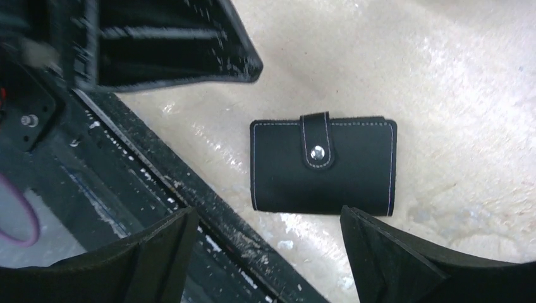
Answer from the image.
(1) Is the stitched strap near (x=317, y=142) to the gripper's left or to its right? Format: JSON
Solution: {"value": "right"}
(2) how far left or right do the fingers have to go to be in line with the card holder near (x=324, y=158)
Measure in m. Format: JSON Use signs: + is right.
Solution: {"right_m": 0.038}
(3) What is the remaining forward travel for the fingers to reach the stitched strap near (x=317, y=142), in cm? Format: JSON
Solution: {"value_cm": 5.9}
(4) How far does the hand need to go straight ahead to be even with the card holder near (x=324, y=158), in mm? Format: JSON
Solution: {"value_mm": 49}
